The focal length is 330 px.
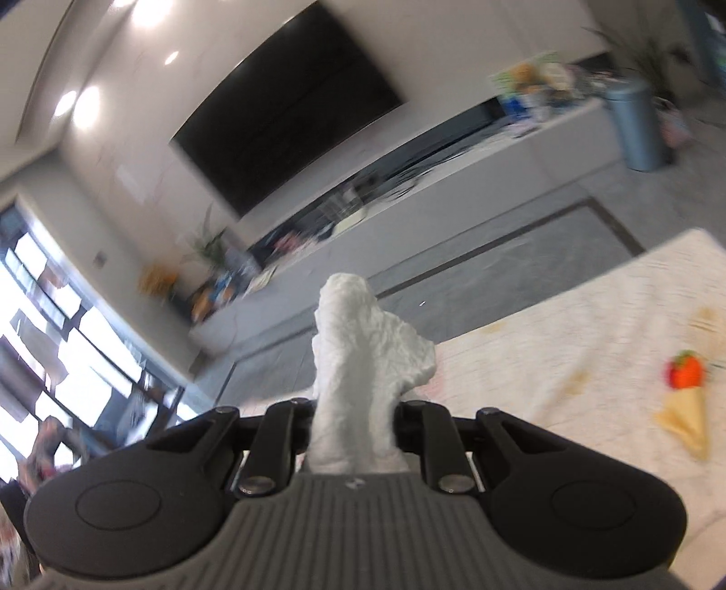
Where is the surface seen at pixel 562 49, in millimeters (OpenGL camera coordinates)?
(1004, 1253, -1073)

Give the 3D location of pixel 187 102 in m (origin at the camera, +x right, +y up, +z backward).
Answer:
(-0.986, 1.175, -1.541)

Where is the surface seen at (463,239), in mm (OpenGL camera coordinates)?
(506, 316, -1565)

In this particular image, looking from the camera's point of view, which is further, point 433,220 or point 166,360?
point 166,360

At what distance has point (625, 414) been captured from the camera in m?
0.287

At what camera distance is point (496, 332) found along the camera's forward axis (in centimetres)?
51.7

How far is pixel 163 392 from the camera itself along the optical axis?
254.6 centimetres

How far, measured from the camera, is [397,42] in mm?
1251

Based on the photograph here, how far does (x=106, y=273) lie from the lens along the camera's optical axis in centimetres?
209.0

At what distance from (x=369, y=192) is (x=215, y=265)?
1.087 m

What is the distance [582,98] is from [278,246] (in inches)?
76.60

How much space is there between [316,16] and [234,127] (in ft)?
2.377

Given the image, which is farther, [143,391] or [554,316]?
[143,391]

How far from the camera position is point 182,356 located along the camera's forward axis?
8.184ft

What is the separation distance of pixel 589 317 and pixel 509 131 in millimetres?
1352

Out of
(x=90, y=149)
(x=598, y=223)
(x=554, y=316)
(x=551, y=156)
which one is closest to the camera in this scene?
(x=554, y=316)

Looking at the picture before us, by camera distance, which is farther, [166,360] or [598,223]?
[166,360]

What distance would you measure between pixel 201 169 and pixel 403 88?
1196 millimetres

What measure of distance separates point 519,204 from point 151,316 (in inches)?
103.09

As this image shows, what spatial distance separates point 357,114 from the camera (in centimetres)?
143.1

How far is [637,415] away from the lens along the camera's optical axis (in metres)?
0.276

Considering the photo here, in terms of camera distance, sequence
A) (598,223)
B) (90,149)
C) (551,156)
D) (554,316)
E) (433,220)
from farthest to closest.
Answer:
(90,149), (433,220), (551,156), (598,223), (554,316)

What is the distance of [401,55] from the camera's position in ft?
4.234
